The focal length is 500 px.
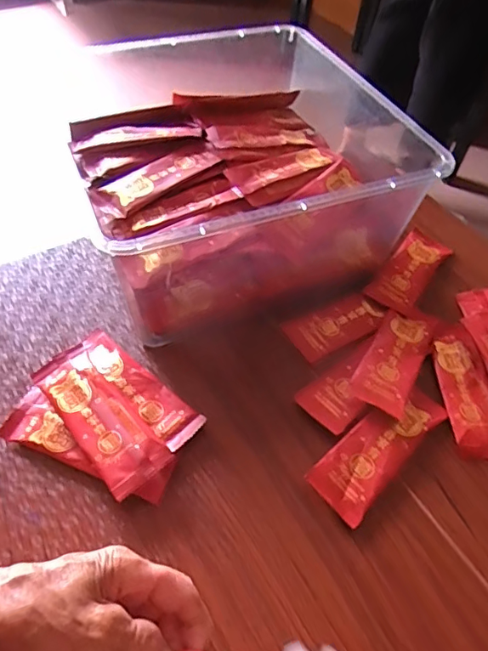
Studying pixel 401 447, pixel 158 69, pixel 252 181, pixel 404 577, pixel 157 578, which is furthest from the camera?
pixel 158 69

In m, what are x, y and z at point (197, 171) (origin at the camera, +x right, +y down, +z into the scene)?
(-0.044, -0.147, 0.481)

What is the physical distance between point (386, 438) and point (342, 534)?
8.2 centimetres

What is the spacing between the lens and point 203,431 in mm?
402

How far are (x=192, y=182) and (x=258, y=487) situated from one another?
0.917ft

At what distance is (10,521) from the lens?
350mm

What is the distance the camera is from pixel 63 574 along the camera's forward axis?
0.883 feet

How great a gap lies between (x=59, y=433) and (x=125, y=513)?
79 mm

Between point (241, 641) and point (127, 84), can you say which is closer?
point (241, 641)

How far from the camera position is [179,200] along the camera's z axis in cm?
45.8

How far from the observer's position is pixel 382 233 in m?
0.480

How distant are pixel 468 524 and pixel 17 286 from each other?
439 millimetres

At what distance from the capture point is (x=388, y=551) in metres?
0.357

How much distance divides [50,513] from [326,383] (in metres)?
0.233

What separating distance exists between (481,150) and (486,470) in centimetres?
159.8

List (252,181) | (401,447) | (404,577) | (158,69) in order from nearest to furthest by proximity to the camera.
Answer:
(404,577) < (401,447) < (252,181) < (158,69)

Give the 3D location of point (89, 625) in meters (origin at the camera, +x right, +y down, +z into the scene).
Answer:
(-0.078, 0.152, 0.255)

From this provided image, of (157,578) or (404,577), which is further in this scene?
(404,577)

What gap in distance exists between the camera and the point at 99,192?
46.5 cm

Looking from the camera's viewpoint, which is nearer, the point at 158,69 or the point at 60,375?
the point at 60,375

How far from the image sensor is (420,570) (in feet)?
1.152

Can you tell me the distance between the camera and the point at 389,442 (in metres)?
0.397

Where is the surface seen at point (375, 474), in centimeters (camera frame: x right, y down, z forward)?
(9.9, 11.3, 38.1)
